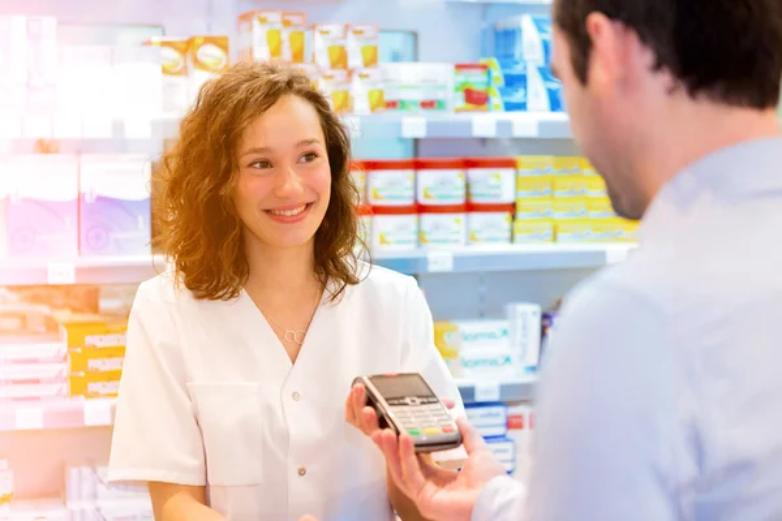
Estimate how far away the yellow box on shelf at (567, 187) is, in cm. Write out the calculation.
Edges: (552, 186), (585, 186)
Real size: about 11.7 cm
Apparent size = 585 - 552 = 33 px
Focal length: about 1080 px
Distance from the camera = focal length * real size / apparent size = 1080 * 11.7 / 33 = 382.9 cm
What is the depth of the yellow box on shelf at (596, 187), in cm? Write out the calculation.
Edges: (584, 187), (606, 187)
Real size: about 7.4 cm
Apparent size = 606 - 584 = 22 px
Distance from the camera = focal length * real size / apparent size = 1080 * 7.4 / 22 = 363.3 cm
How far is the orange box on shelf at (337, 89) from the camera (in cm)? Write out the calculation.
Edges: (337, 70), (337, 114)
Real size: about 13.8 cm
Apparent size = 114 - 70 = 44 px
Distance from the camera = focal length * real size / apparent size = 1080 * 13.8 / 44 = 338.7 cm
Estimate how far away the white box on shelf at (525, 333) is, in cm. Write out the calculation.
Edges: (523, 302), (523, 371)
Real size: about 24.3 cm
Apparent size = 371 - 302 = 69 px
Distance from the camera = focal length * real size / apparent size = 1080 * 24.3 / 69 = 380.3 cm
